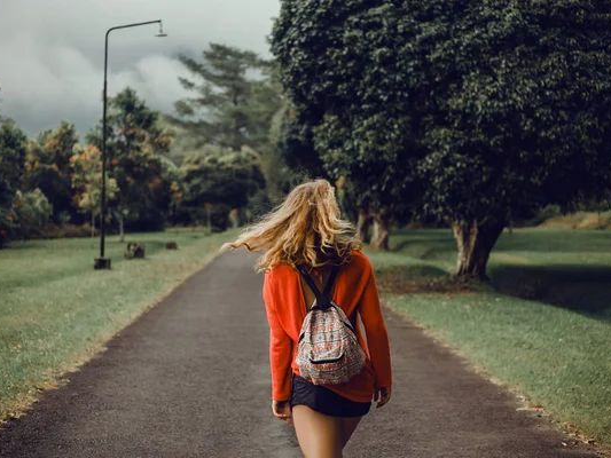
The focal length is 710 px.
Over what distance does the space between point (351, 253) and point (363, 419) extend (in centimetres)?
328

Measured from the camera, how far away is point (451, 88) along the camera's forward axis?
1434 cm

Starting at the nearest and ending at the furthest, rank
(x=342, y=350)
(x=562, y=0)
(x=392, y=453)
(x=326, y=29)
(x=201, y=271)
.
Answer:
1. (x=342, y=350)
2. (x=392, y=453)
3. (x=562, y=0)
4. (x=326, y=29)
5. (x=201, y=271)

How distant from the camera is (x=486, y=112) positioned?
13.5 metres

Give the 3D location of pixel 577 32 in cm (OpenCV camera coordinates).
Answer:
(514, -372, 1348)

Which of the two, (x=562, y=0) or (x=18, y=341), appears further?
(x=562, y=0)

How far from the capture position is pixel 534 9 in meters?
13.5

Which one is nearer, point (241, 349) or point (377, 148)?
point (241, 349)

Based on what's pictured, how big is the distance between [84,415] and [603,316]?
9640 mm

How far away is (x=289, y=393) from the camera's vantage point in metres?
3.44

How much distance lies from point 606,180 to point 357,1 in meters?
6.59

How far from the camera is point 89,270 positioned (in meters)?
20.7

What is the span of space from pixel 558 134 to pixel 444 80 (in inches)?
105

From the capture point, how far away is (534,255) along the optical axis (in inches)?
912

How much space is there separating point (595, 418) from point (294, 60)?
12.4 metres

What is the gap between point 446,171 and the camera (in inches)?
557

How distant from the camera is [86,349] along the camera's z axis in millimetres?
9227

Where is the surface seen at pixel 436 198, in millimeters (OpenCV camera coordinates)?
(2667, -620, 14563)

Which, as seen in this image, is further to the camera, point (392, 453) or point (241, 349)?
point (241, 349)

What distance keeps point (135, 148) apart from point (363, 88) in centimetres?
2393

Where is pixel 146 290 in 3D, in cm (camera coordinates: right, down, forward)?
(-366, 141, 1643)

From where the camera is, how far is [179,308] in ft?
44.6

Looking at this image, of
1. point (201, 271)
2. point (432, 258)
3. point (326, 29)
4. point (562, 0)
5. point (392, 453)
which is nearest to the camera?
point (392, 453)
